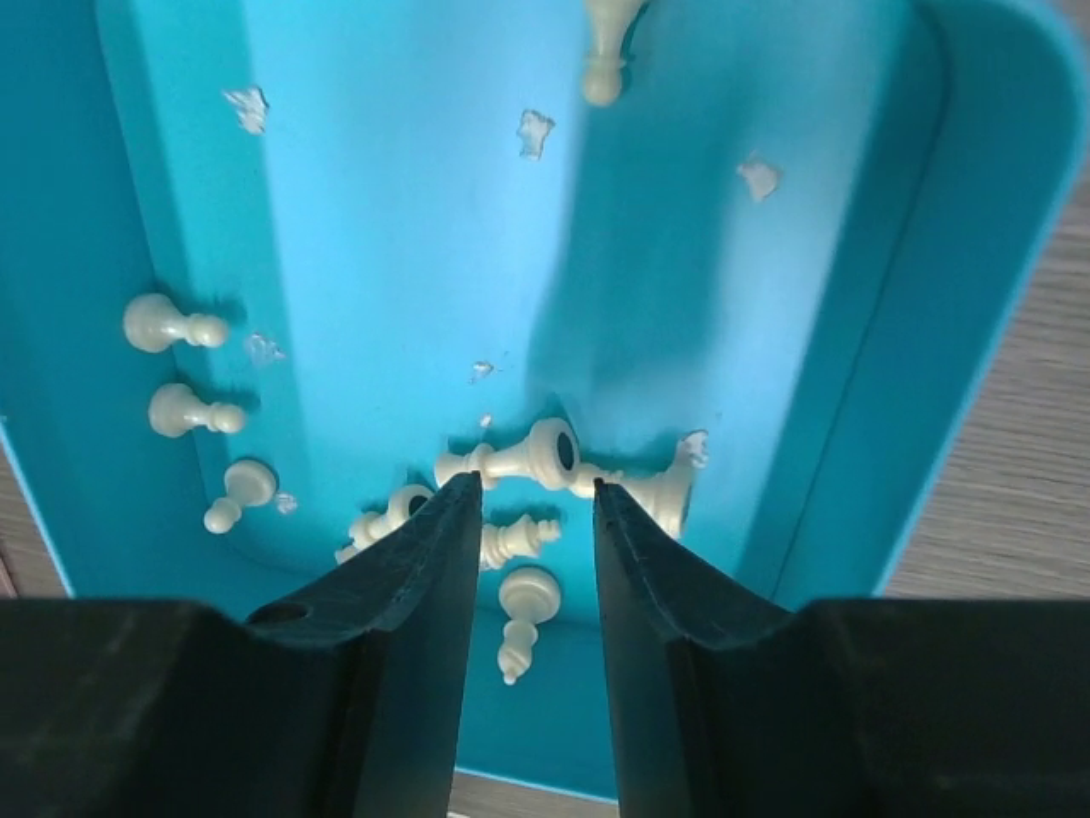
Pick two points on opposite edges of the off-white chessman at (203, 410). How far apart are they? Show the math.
Physical size: about 2.5 cm
Opposite edges: (149, 410), (242, 410)
Size in the image = 242 - 149 = 93 px
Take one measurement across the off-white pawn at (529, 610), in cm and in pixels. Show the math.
Physical size: about 3.0 cm
Opposite edges: (528, 667), (531, 568)
Size in the image = sqrt((531 - 528)^2 + (667 - 568)^2) = 99 px
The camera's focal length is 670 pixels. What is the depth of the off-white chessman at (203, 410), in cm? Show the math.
Depth = focal length * physical size / size in the image = 670 * 2.5 / 93 = 18.0 cm
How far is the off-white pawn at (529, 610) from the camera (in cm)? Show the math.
Depth = focal length * physical size / size in the image = 670 * 3.0 / 99 = 20.3 cm
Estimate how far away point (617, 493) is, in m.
0.129
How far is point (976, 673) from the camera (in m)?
0.032
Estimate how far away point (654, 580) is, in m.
0.087
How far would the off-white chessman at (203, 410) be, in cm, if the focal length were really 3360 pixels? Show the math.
Depth = focal length * physical size / size in the image = 3360 * 2.5 / 93 = 90.3 cm
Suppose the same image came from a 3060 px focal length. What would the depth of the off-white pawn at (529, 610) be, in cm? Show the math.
Depth = focal length * physical size / size in the image = 3060 * 3.0 / 99 = 92.7 cm
